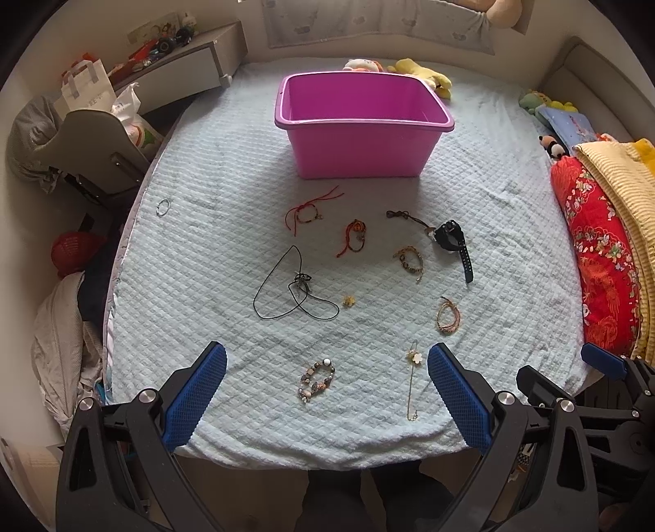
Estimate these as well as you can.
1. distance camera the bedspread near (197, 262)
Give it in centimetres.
Around 50.1 cm.
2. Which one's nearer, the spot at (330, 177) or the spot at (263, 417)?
The spot at (263, 417).
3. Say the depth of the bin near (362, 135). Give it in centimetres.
Around 42.8 cm.
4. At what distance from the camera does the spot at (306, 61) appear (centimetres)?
Around 85.5 cm.
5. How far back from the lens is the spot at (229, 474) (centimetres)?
Around 83.1 cm.
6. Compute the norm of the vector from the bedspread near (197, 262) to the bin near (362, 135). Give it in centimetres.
Around 43.5 cm.
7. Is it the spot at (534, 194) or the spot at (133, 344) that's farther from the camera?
The spot at (534, 194).
